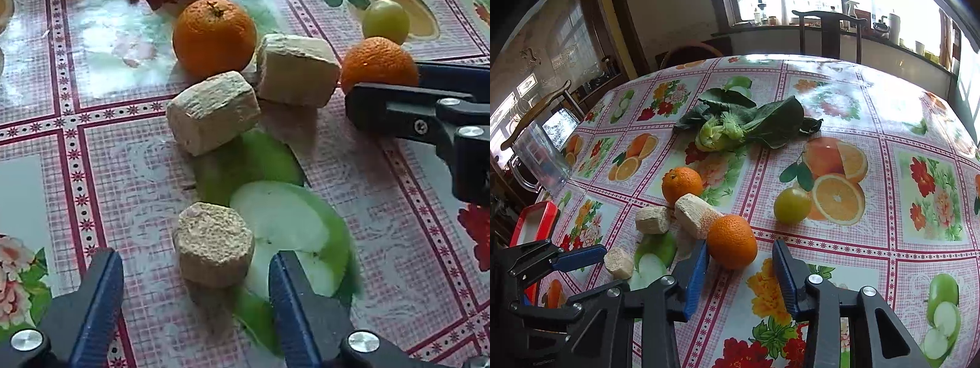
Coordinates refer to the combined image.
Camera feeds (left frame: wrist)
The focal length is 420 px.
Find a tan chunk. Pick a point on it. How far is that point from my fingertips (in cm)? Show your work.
Where the fingertips would meet: pixel (193, 264), depth ≈ 13.1 cm
Tan chunk: pixel (214, 243), depth ≈ 11.6 cm
Ahead = object depth − fingertip depth = 11.6 − 13.1 = -1.5 cm
Right of the fingertips ≈ 0.6 cm
Down from the fingertips ≈ -1.0 cm
Straight-line distance = √(ahead² + right² + down²) = √((-1.5)² + 0.6² + (-1.0)²) = 1.9 cm
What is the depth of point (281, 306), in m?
0.10
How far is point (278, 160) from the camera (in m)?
0.16
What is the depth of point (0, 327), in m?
0.11
